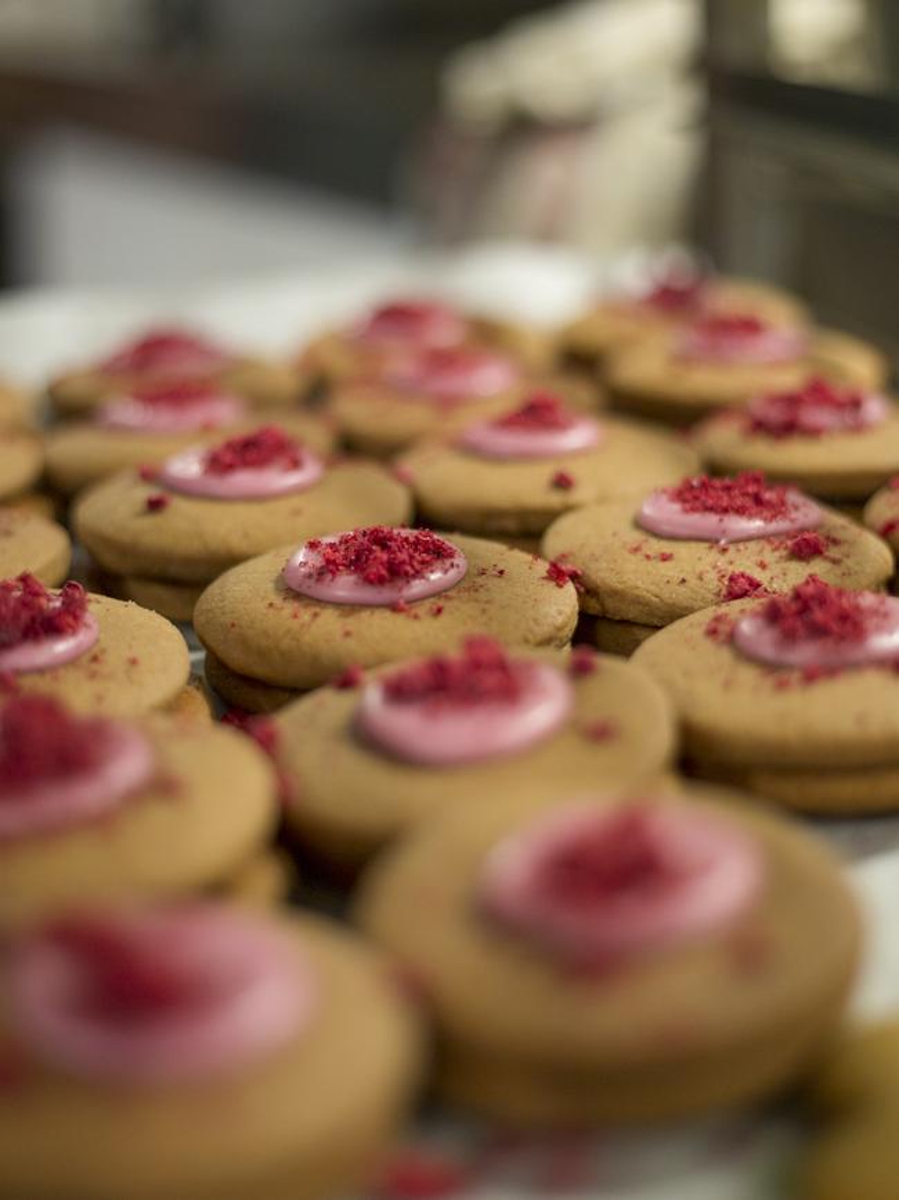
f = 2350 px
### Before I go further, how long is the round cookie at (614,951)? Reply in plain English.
64 millimetres, roughly.

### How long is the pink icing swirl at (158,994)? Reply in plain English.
37 millimetres.

